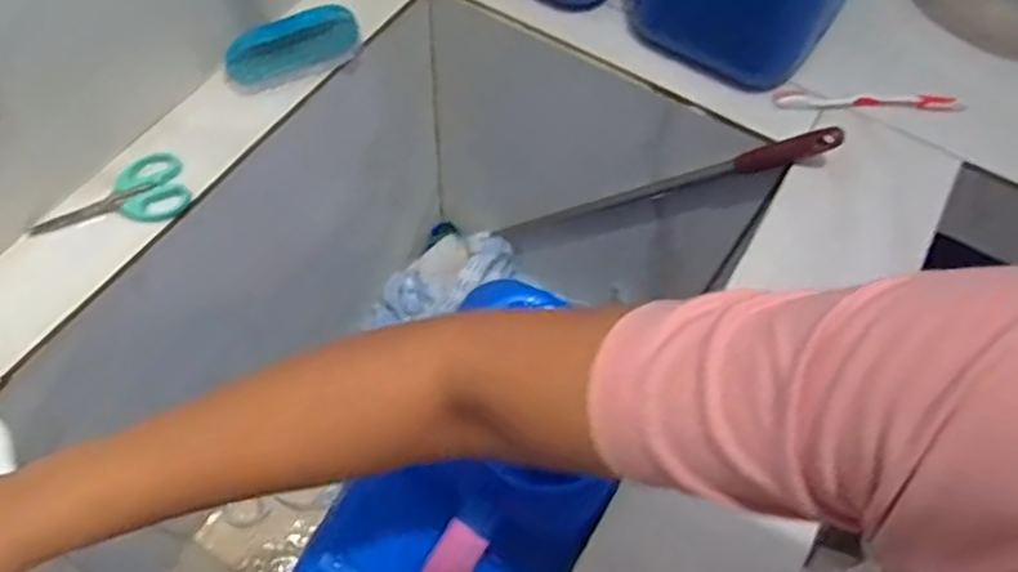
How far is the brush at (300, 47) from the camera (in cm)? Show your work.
Edges: (225, 69), (358, 23)
Real span parallel to the image plane ~ 12.8 cm
Span in pixels = sqrt((358 - 225)**2 + (69 - 23)**2) = 141 px
Focal length ~ 760 px
Depth = focal length * real span / span in pixels = 760 * 12.8 / 141 = 69.0 cm
